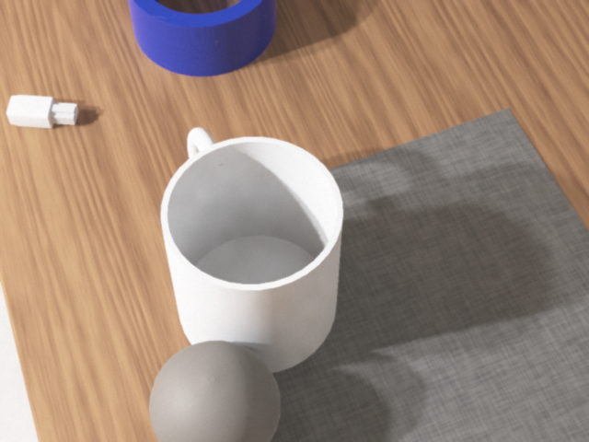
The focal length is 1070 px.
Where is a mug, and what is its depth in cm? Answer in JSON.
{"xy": [254, 239], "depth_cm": 63.2}
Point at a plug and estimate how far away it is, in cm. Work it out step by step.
Position in the image: (40, 111)
Edges: (7, 109), (76, 114)
Size in pixels = √((76 − 7)² + (114 − 109)²) = 69 px
Physical size ≈ 4.3 cm
Distance = focal length × physical size ÷ size in pixels = 1070 × 4.3 ÷ 69 = 66.7 cm
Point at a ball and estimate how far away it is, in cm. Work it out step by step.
Position in the image: (214, 396)
Edges: (152, 391), (278, 391)
Size in pixels = 278 − 152 = 126 px
Physical size ≈ 6.3 cm
Distance = focal length × physical size ÷ size in pixels = 1070 × 6.3 ÷ 126 = 53.5 cm
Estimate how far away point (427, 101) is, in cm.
69.3
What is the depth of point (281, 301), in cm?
52.3
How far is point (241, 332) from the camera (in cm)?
54.7
